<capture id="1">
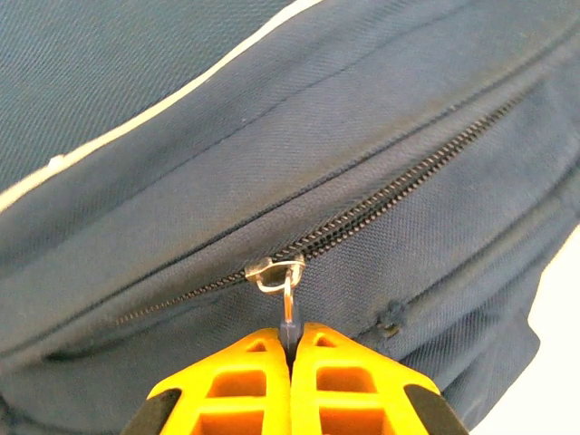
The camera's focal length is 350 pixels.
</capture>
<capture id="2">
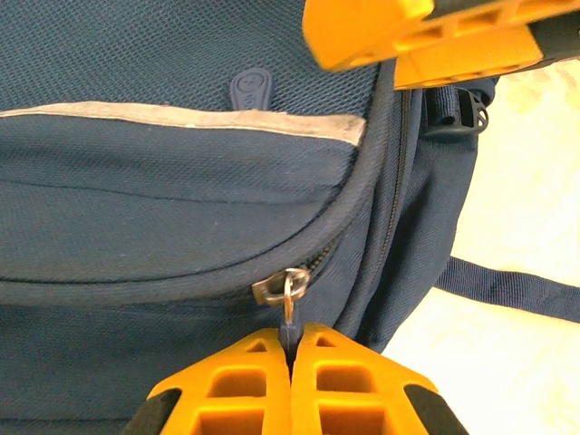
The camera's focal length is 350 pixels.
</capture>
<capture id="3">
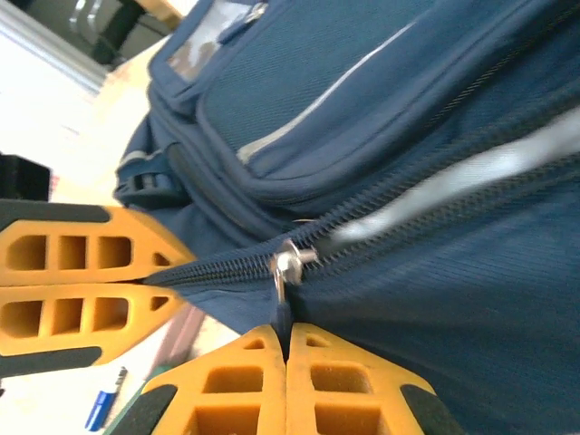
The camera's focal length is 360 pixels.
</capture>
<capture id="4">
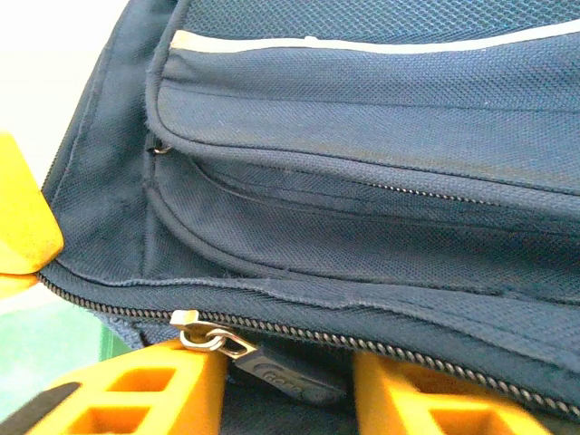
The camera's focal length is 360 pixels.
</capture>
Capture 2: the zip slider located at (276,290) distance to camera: 0.084 m
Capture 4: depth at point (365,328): 0.064 m
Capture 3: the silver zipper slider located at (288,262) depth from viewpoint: 0.093 m
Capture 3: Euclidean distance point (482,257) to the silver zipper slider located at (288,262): 0.046 m
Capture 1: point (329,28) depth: 0.091 m
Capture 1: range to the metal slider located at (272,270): 0.088 m
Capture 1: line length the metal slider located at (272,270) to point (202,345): 0.040 m
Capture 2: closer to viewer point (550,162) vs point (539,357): point (539,357)
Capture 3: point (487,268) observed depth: 0.082 m
